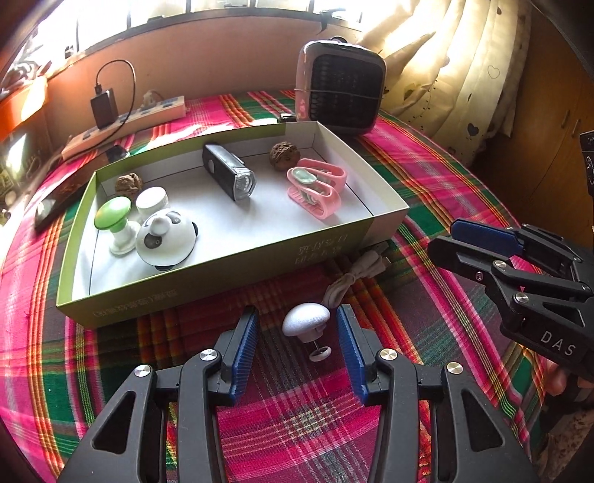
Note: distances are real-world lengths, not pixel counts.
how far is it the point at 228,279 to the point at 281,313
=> About 1.4 in, straight-line.
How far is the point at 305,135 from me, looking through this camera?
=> The depth is 9.0 in.
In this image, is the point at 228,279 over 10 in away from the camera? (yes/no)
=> no
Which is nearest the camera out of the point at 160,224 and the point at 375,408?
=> That would be the point at 375,408.
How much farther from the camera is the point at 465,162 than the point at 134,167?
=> My estimate is 19.6 in.
